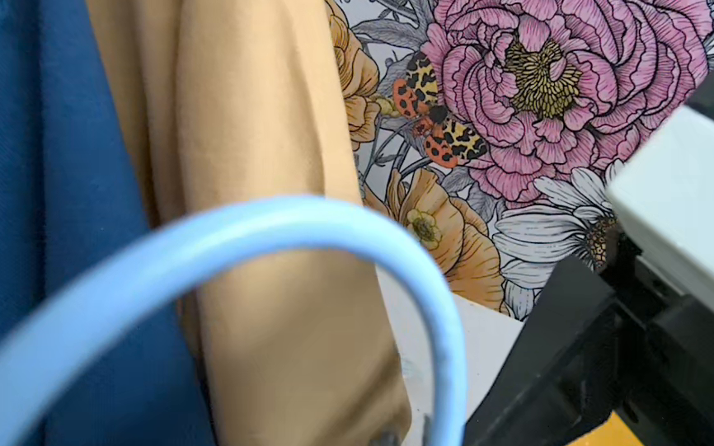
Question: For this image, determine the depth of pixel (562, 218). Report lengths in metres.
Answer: 0.710 m

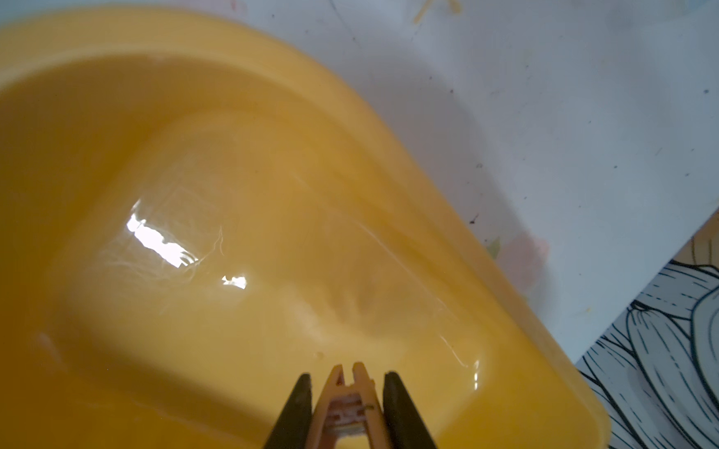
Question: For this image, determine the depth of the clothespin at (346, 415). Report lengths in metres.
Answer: 0.078 m

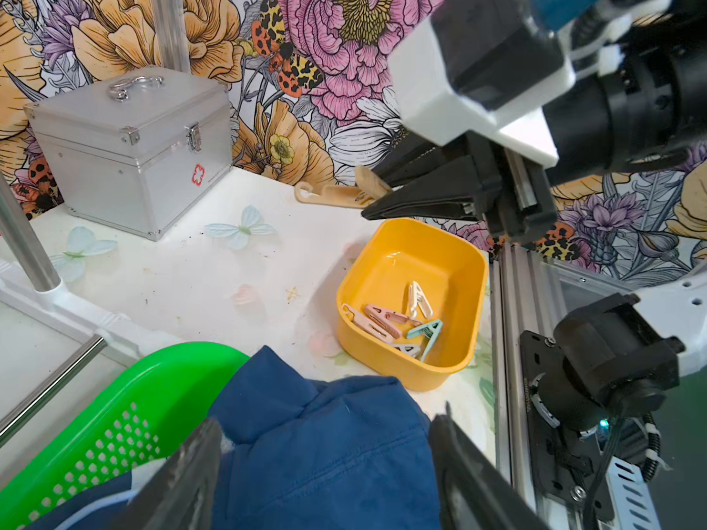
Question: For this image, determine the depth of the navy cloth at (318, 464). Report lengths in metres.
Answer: 0.187 m

